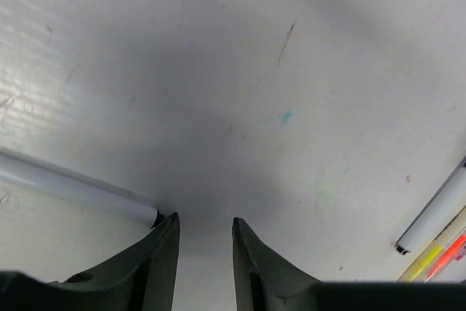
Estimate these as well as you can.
Input: whats the distance gripper tips -> the orange pen
(Unit: cm) Digits only.
Output: 21.6
